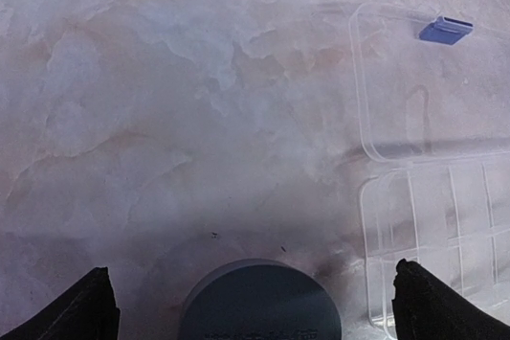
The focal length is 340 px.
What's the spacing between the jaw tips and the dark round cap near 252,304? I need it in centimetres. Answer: roughly 0.5 centimetres
